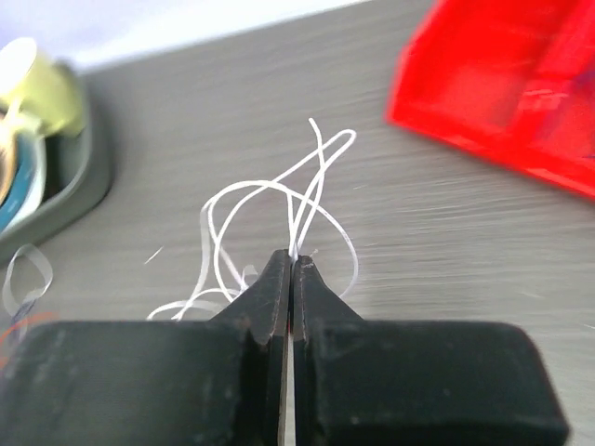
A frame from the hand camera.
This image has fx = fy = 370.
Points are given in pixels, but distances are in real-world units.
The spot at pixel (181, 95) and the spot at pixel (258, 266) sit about 28.6 centimeters from each other.
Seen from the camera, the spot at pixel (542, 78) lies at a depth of 28.4 centimeters.
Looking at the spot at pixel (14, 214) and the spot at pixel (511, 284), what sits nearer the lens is the spot at pixel (511, 284).
